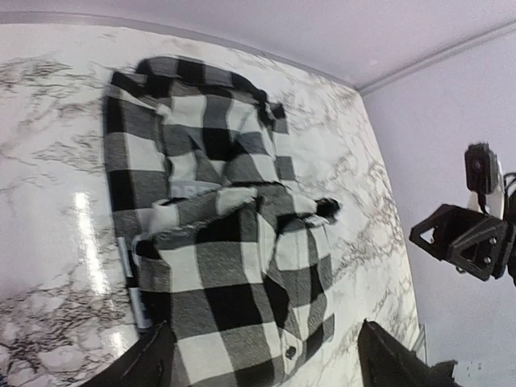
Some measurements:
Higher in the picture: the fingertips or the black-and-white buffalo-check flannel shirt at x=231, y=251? the black-and-white buffalo-check flannel shirt at x=231, y=251
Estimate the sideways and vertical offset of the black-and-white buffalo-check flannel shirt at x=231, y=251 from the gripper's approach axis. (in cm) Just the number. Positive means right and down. -2.8, 4.9
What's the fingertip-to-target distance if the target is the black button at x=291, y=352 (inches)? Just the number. 6.8
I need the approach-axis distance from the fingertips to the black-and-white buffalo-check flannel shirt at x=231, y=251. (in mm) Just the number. 126
